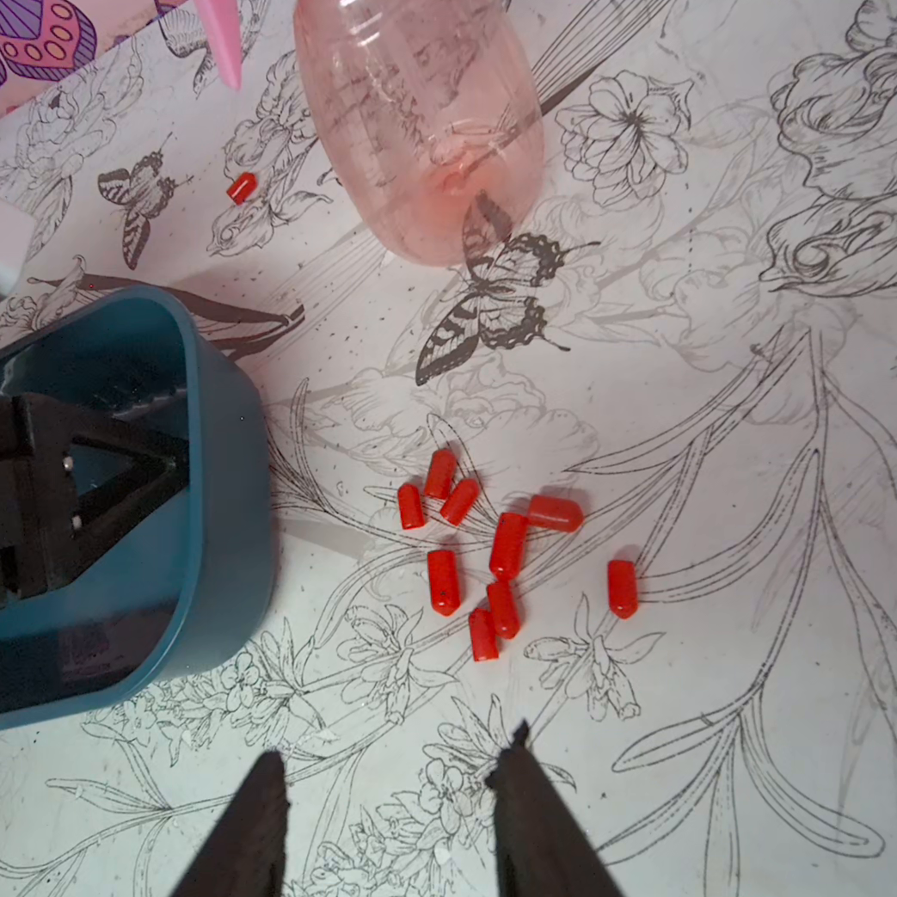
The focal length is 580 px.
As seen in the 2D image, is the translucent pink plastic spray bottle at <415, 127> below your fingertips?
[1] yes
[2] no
2
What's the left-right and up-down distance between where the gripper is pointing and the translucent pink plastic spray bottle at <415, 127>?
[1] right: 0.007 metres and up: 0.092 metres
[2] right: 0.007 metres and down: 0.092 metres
1
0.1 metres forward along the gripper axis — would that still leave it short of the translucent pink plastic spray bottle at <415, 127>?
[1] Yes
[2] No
1
